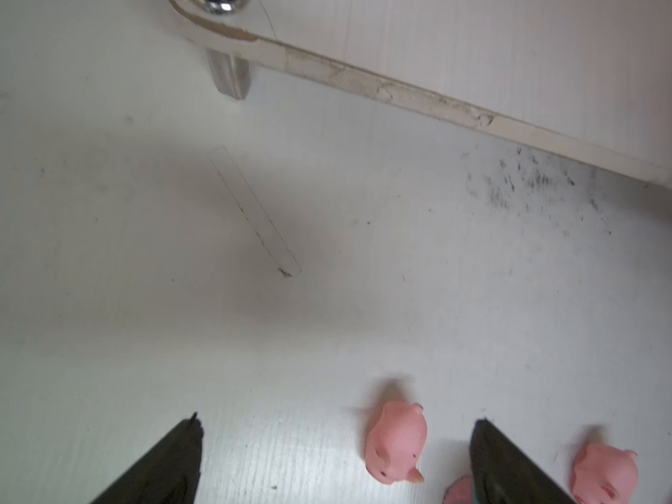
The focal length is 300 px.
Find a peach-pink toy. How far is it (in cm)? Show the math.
Pixel: (398, 432)
Edges: (366, 440), (424, 445)
Apparent size = sqrt((424 - 366)^2 + (445 - 440)^2) = 58 px
Real size ≈ 3.4 cm
Depth = focal length * real size / apparent size = 300 * 3.4 / 58 = 17.6 cm
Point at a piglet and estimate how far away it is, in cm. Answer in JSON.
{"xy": [603, 482], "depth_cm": 20.7}
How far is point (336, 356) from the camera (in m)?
0.194
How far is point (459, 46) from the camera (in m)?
0.162
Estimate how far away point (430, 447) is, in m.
0.202
